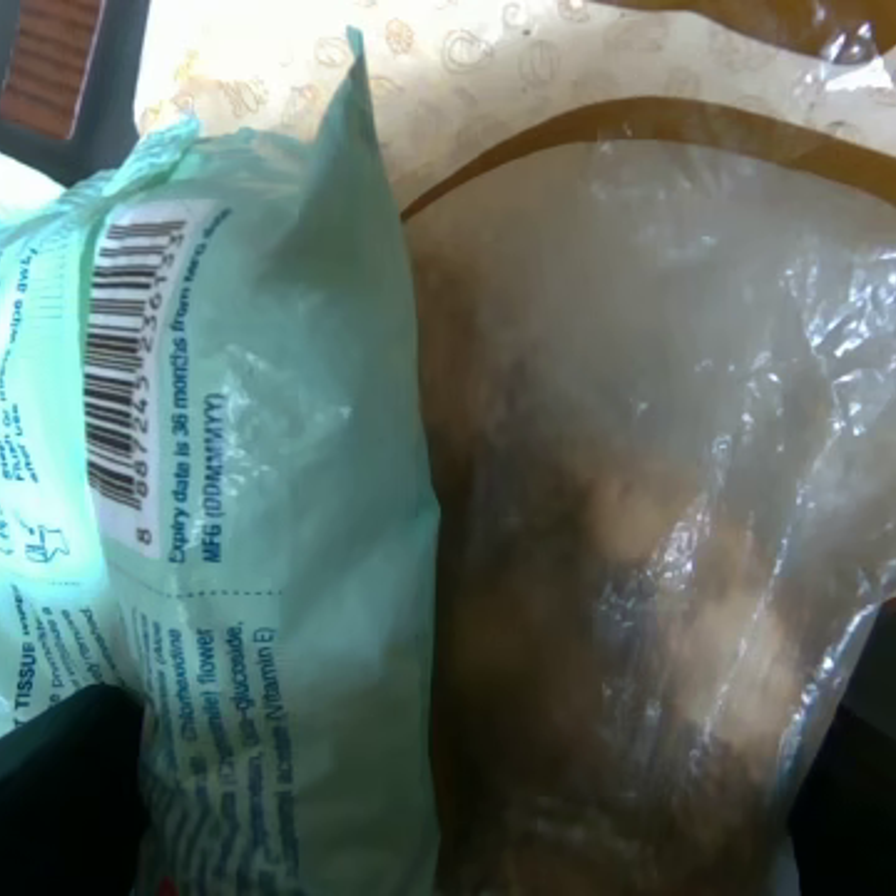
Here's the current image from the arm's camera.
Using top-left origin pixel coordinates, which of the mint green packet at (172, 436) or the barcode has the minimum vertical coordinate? the barcode
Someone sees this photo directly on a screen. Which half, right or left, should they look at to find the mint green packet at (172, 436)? left
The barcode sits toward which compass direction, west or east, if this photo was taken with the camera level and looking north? west
